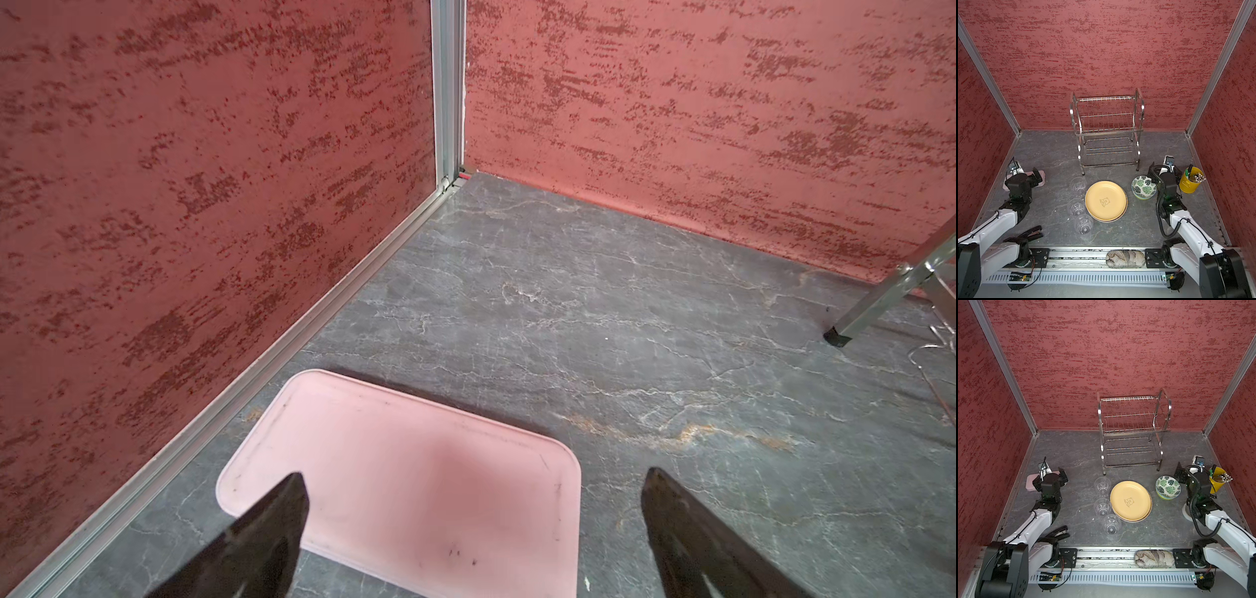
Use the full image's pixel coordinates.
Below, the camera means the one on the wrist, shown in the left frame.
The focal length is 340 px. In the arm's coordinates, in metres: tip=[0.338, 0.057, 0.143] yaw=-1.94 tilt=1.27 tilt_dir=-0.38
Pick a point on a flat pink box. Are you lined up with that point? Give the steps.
Flat pink box: at (413, 455)
Spot straight below the gripper: (461, 570)
Gap right in the image ≈ -0.029 m
Gap up in the image ≈ 0.053 m
Image right, in the arm's axes = (cos(yaw), sin(yaw)) = (cos(-1.94), sin(-1.94)) = (-0.361, -0.933)
Image up, in the arm's axes = (-sin(yaw), cos(yaw)) = (0.933, -0.361)
Move = gap right × image right + gap up × image up = -0.029 × (-0.361, -0.933) + 0.053 × (0.933, -0.361) = (0.060, 0.008) m
New position = tip + move = (0.338, 0.057) + (0.060, 0.008) = (0.398, 0.065) m
Length of the move = √(0.060² + 0.008²) = 0.061 m
Lined up (within 0.02 m)? 0.061 ≥ 0.02, so no
